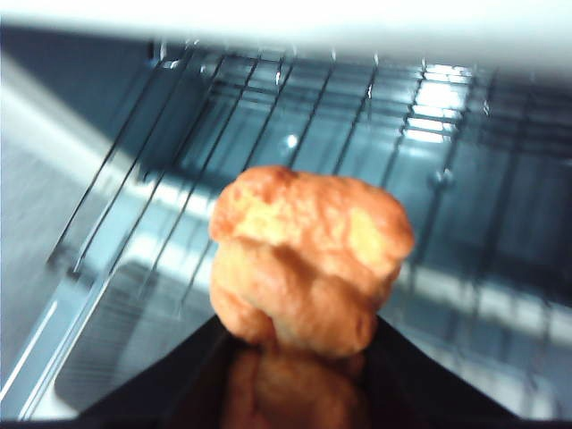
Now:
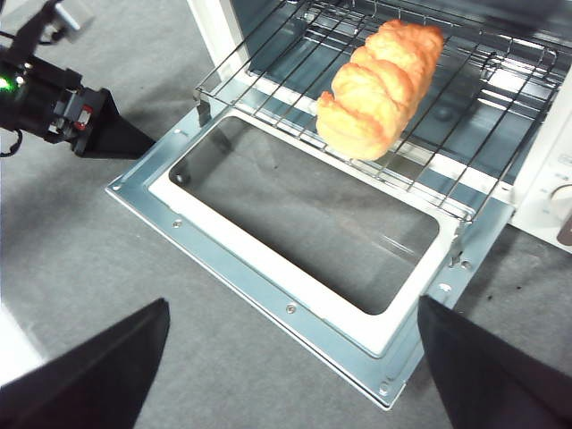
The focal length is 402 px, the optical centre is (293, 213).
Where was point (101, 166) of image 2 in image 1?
out of view
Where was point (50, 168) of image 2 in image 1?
out of view
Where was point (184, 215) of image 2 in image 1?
out of view
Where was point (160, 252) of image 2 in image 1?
out of view
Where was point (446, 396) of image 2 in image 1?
on the gripper
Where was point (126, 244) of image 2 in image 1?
out of view
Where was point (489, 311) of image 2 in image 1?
out of view
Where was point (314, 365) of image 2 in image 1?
out of view
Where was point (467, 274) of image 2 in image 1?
out of view
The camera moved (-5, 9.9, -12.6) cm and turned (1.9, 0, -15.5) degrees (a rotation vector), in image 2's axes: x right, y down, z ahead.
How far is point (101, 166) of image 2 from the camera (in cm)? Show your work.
In image 1: out of view, so can't triangulate
Depth ~ 42.8 cm
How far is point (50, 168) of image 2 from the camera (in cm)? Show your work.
In image 1: out of view, so can't triangulate
Depth ~ 43.8 cm
